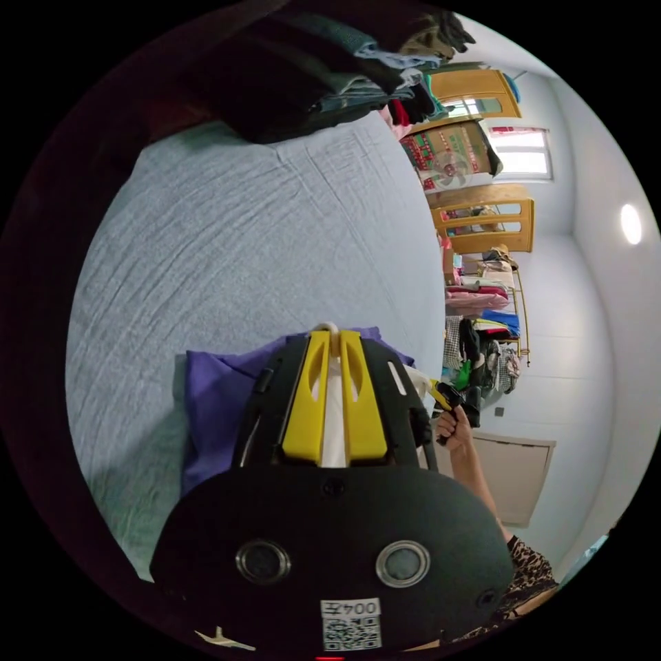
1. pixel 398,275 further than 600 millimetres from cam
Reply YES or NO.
NO.
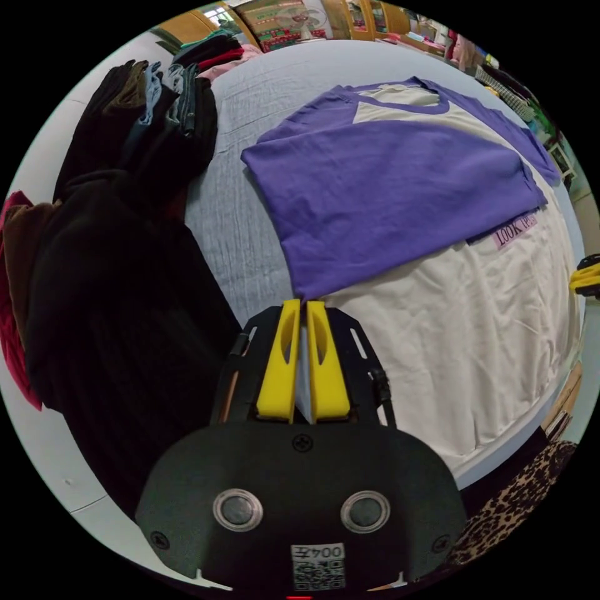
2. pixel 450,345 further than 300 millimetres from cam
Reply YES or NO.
NO.
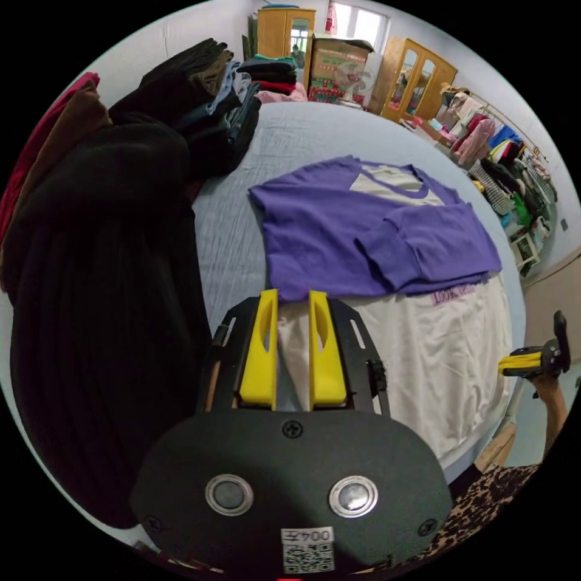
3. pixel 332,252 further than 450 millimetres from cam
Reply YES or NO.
NO.
